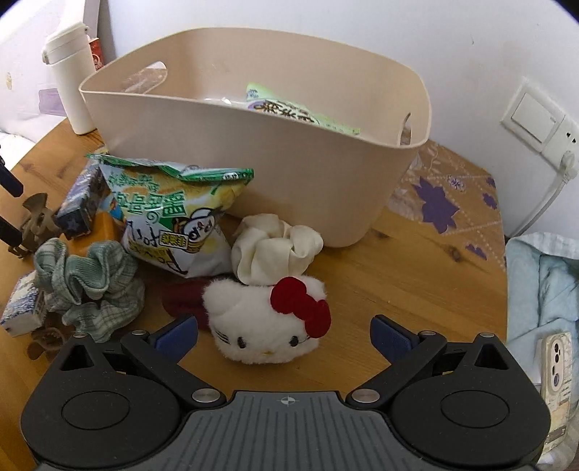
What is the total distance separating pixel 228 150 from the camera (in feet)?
0.482

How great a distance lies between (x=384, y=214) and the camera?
0.823ft

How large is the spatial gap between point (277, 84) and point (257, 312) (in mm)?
272

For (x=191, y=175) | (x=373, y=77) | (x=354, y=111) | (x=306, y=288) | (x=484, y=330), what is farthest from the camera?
(x=354, y=111)

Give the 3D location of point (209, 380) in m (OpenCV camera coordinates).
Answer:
(-0.058, 0.085, 0.157)

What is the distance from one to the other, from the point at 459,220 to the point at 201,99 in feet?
1.194

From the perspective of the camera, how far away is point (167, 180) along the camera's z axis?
4.87 inches

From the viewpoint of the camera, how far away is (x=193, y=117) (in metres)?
0.130

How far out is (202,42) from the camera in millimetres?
245

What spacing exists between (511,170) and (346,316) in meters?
0.376

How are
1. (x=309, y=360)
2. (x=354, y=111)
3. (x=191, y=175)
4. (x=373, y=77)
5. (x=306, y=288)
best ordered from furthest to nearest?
(x=354, y=111)
(x=373, y=77)
(x=309, y=360)
(x=306, y=288)
(x=191, y=175)

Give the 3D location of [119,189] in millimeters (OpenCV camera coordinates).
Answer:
(-98, -35, 121)

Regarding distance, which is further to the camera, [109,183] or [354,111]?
[354,111]

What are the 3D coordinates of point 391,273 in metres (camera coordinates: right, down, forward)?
(0.080, 0.017, 0.218)

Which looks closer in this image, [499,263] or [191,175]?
[191,175]

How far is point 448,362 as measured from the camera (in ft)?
0.248

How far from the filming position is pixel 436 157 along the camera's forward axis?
0.325 metres

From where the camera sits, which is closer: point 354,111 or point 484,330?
point 484,330

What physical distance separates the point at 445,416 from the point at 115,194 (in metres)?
0.169

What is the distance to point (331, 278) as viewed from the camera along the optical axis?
0.684 ft

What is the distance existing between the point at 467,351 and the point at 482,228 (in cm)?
26.5

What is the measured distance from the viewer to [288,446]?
4.1cm

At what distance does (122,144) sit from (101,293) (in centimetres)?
12.7
